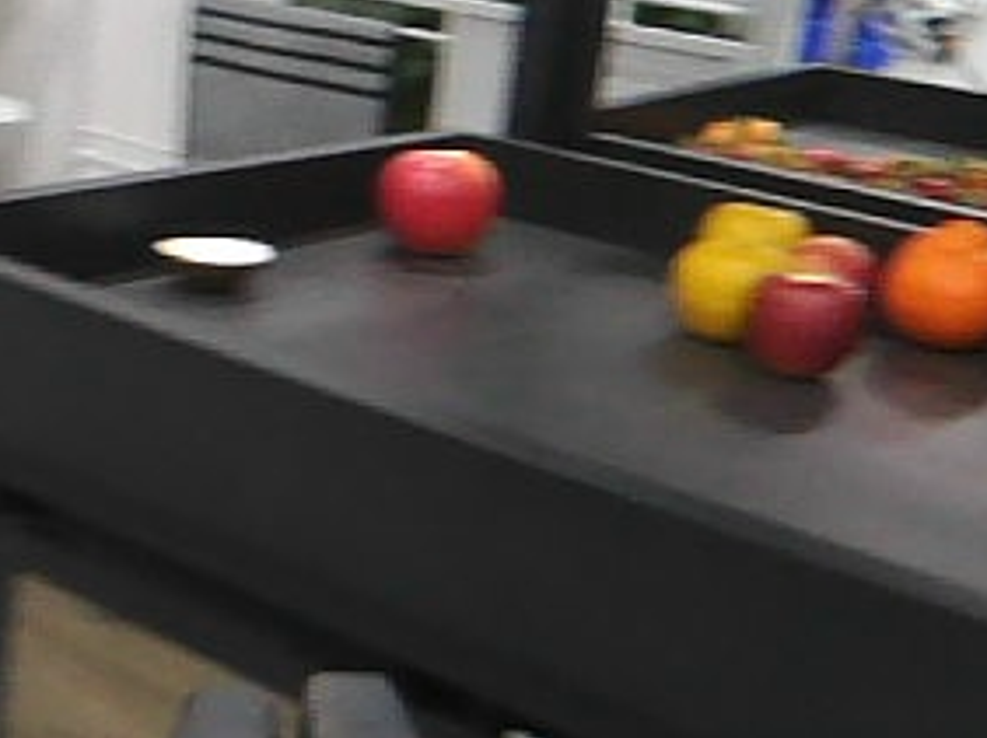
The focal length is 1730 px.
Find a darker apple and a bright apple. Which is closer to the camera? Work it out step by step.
Darker apple: pixel (806, 316), depth ~ 115.4 cm
Bright apple: pixel (435, 197), depth ~ 136.5 cm
Comparison: 115.4 < 136.5
Closer: darker apple
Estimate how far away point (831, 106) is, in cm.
217.3
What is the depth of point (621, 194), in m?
1.503
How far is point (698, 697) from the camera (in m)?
0.757
